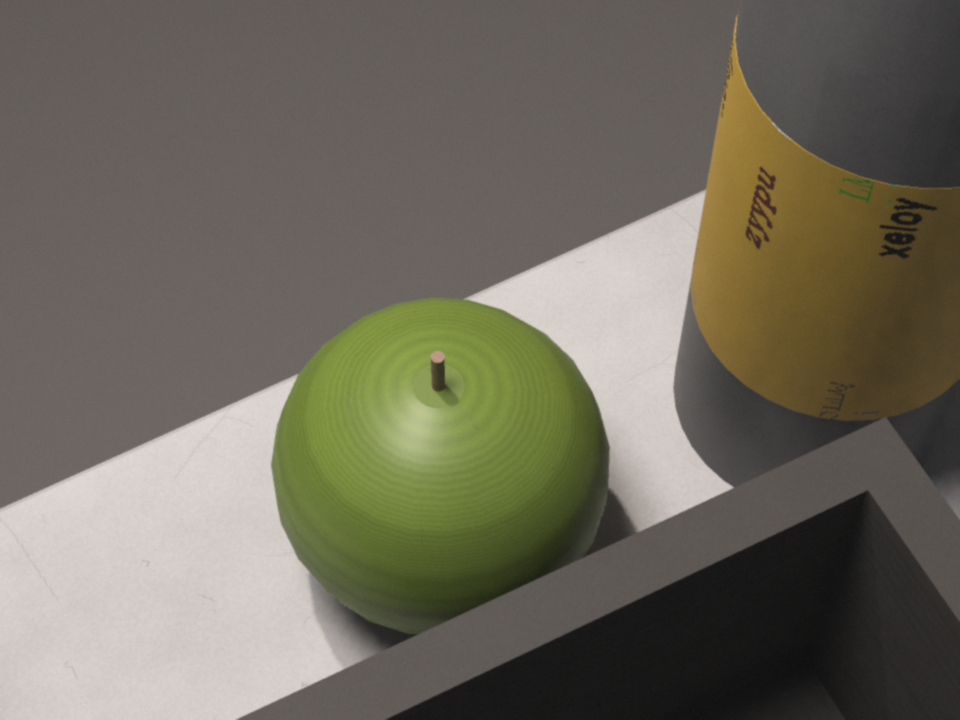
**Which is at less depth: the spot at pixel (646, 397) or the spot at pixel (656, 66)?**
The spot at pixel (646, 397).

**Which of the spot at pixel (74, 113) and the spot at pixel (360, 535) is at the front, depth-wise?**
The spot at pixel (360, 535).

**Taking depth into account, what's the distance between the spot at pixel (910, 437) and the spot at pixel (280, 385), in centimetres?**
13.8 centimetres.

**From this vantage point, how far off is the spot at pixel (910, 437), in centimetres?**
37.2 centimetres.

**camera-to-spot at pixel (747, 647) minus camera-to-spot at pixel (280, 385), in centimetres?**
-5.9 centimetres.

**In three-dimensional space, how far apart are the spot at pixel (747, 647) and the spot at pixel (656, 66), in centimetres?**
116.3 centimetres.

